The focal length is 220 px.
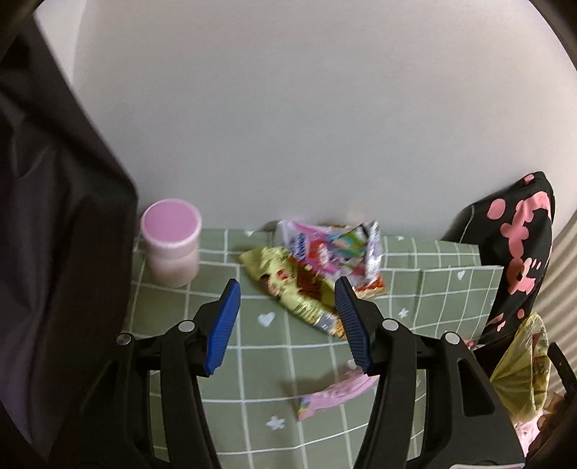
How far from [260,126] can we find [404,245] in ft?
0.745

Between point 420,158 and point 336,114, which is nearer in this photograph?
point 336,114

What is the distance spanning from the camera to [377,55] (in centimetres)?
11.4

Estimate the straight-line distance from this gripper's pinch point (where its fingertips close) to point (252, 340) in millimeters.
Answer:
87

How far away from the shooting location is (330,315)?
202 millimetres

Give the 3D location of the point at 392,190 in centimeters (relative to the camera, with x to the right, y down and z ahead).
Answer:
(11.7, -4.4, 22.0)

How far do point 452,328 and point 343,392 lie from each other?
231mm

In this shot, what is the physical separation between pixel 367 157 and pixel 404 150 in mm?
41

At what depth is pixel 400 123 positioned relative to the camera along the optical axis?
6.27 inches

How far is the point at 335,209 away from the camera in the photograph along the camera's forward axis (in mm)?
233

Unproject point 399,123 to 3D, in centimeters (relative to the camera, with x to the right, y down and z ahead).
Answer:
(10.0, -9.4, 16.0)

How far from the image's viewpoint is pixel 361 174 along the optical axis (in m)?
0.200

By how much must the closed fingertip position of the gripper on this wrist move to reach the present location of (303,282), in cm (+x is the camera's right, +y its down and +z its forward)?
(1.7, 1.4, 7.6)

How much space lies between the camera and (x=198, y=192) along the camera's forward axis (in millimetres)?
195

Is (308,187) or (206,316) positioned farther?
(308,187)

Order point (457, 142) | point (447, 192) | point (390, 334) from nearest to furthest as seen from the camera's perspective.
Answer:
point (390, 334) < point (457, 142) < point (447, 192)

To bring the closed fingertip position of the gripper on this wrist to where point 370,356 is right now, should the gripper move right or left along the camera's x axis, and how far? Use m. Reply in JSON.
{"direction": "right", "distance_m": 0.029}

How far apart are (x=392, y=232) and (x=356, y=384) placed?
0.197 metres

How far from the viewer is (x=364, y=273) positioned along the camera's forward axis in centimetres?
20.5

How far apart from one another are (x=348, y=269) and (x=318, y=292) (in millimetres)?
38

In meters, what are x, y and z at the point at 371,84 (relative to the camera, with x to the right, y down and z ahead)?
(0.066, -0.112, 0.133)

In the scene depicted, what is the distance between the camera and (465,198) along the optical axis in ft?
0.786

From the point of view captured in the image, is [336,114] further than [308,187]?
No

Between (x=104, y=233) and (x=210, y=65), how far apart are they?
14.0cm

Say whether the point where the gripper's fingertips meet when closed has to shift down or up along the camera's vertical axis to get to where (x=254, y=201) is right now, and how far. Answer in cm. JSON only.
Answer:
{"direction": "up", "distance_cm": 6.4}

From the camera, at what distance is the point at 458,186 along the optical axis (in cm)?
22.1

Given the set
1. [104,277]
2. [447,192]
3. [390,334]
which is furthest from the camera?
[447,192]
